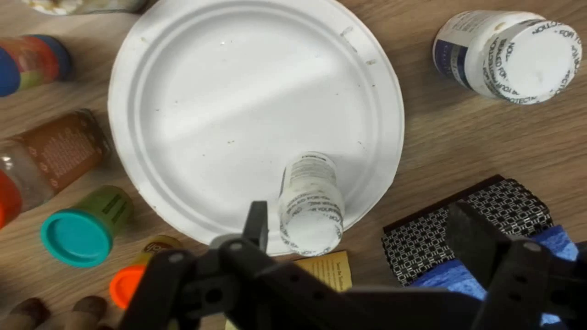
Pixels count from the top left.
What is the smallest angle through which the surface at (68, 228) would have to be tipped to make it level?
~5°
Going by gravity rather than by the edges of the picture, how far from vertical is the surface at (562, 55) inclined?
~89°
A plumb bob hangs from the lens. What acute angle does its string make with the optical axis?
~26°
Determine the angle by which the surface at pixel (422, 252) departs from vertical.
~5°
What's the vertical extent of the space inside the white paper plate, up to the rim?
~1.9 cm
